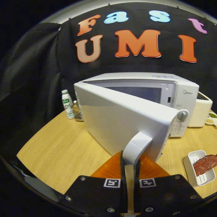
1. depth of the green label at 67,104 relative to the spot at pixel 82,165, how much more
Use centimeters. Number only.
30.3
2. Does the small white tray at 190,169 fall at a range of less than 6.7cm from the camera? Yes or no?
No.
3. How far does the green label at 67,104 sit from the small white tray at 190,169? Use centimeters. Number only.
67.9
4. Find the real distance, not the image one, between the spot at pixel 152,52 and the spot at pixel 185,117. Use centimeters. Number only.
61.6
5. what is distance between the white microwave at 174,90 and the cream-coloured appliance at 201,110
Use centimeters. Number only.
21.9
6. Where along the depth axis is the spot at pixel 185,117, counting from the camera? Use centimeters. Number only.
25.4
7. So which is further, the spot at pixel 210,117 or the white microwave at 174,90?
spot at pixel 210,117
